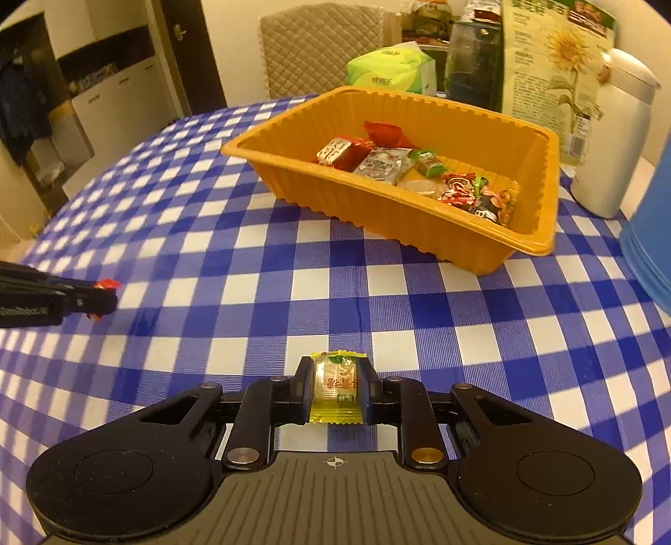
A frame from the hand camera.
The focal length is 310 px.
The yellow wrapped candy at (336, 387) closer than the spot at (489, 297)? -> yep
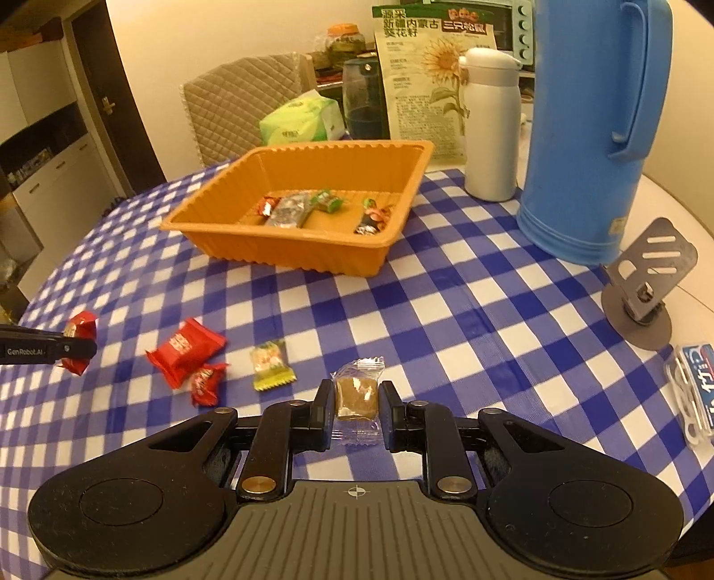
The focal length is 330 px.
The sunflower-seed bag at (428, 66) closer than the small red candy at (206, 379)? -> nope
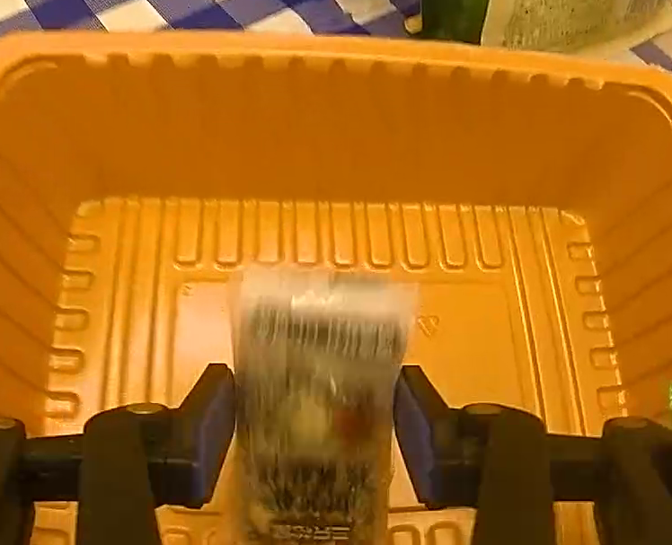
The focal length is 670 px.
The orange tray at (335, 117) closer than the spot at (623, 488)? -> nope
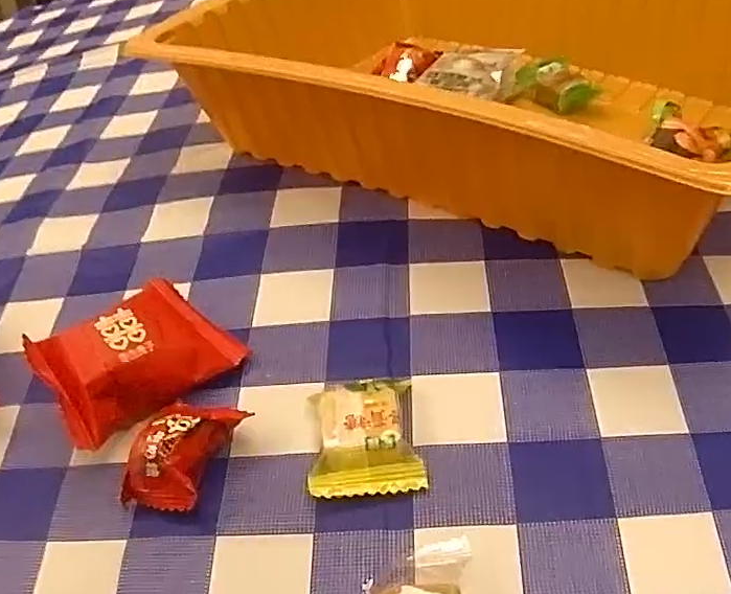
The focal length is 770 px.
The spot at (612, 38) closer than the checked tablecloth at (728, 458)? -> nope
